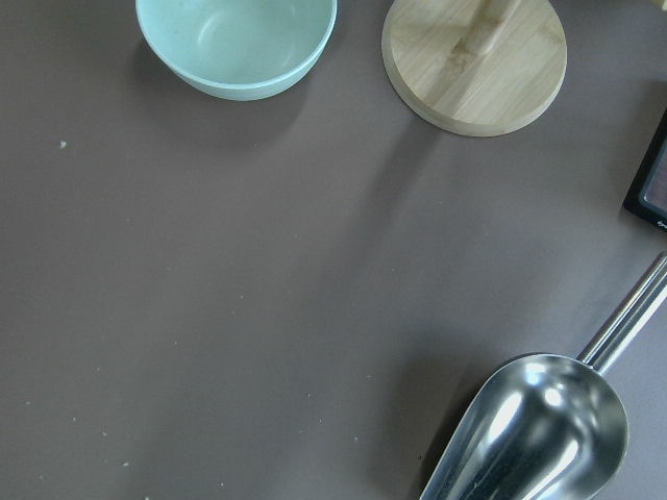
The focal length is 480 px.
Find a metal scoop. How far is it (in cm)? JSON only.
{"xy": [540, 434], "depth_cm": 32.0}
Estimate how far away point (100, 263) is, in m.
0.339
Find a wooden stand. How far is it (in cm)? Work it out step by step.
Position in the image: (475, 67)
Edges: (386, 68), (565, 68)
Size in pixels = 565 − 386 = 179 px
Real size ≈ 14.3 cm
Depth = focal length × real size ÷ size in pixels = 480 × 14.3 ÷ 179 = 38.3 cm
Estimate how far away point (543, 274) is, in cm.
35.9
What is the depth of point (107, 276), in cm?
33.7
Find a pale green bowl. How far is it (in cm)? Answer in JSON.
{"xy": [237, 49], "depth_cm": 37.2}
